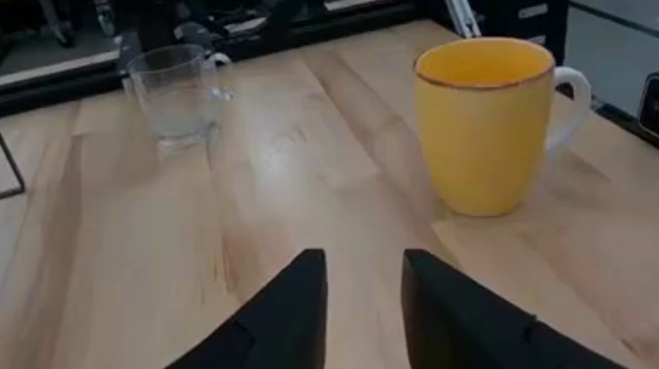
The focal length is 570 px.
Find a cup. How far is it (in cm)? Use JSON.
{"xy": [487, 108], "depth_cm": 33.7}
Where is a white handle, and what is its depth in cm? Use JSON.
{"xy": [569, 75], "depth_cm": 38.6}
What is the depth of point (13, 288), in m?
0.40
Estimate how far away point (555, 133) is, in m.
0.46
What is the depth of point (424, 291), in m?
0.09
